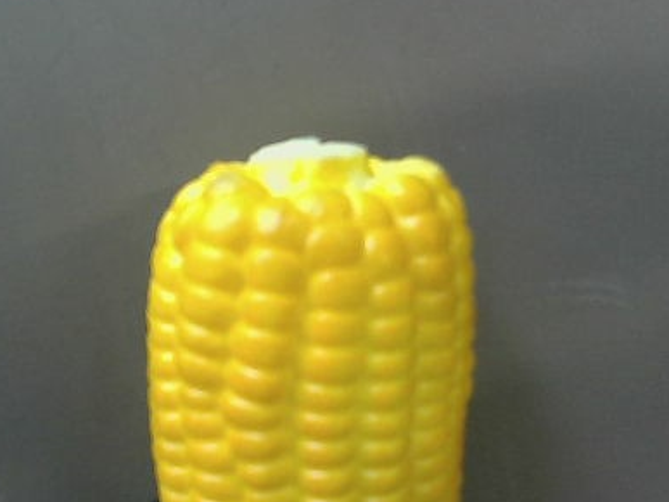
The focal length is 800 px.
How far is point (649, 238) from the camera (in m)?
0.147
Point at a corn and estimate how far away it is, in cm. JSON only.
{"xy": [312, 310], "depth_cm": 10.3}
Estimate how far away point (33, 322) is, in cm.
15.0
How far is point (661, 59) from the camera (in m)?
0.141
